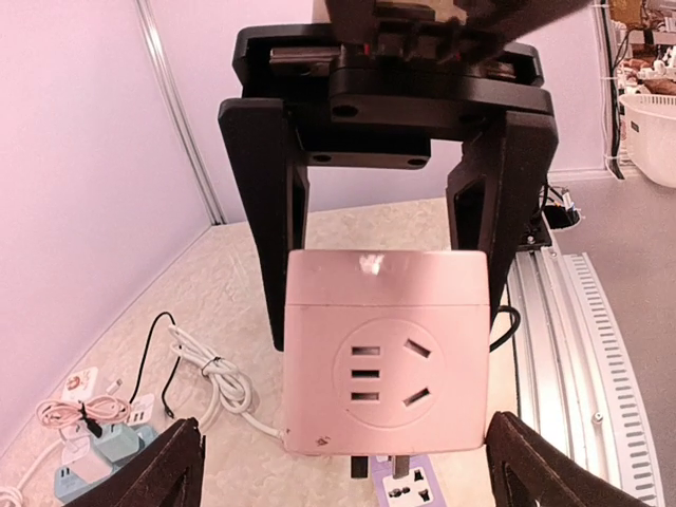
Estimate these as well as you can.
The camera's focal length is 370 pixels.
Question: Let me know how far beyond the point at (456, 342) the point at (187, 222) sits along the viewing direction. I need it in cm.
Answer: 83.9 cm

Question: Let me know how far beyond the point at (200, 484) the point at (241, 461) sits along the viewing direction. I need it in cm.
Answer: 24.6 cm

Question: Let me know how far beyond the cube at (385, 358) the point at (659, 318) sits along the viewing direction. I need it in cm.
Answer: 22.4 cm

